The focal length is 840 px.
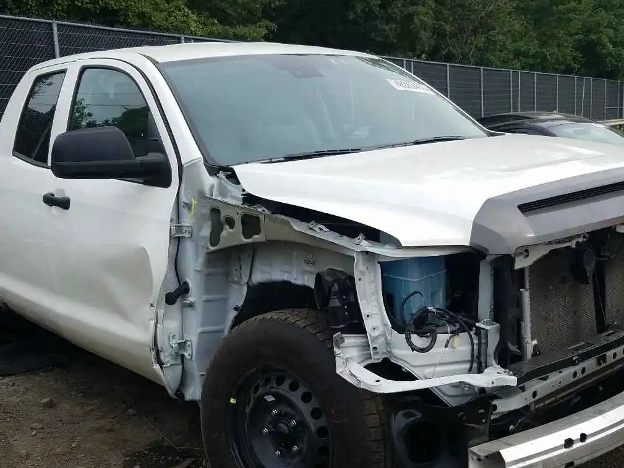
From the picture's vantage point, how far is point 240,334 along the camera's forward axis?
331 cm

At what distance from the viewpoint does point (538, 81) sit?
24918 mm

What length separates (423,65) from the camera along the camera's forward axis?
17.7m

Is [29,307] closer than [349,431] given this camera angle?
No

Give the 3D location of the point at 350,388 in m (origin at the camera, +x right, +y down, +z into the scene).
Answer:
(0.14, 0.54, 2.92)

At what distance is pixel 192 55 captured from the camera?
432cm

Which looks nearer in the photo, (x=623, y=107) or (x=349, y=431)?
(x=349, y=431)

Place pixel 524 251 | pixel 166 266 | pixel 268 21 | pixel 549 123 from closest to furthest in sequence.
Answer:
pixel 524 251 < pixel 166 266 < pixel 549 123 < pixel 268 21

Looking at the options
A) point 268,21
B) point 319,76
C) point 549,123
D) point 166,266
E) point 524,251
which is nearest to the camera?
point 524,251

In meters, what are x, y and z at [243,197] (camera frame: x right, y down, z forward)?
(-0.28, -0.15, 3.41)

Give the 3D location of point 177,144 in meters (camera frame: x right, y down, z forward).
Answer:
(-0.59, -0.39, 3.73)

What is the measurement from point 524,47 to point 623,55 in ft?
20.9

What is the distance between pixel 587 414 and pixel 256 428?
4.20 feet

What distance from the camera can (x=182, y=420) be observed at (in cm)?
467

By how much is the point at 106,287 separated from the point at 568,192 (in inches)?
87.5

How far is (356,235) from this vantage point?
3.08m

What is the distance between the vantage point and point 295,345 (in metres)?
3.09

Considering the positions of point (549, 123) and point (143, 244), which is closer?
point (143, 244)

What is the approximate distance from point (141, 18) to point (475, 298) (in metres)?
18.3

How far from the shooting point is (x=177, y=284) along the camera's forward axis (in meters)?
3.70

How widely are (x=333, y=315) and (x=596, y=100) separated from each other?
3042cm

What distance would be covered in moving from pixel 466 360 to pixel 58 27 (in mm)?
9491

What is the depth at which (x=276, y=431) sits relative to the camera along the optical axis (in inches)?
128
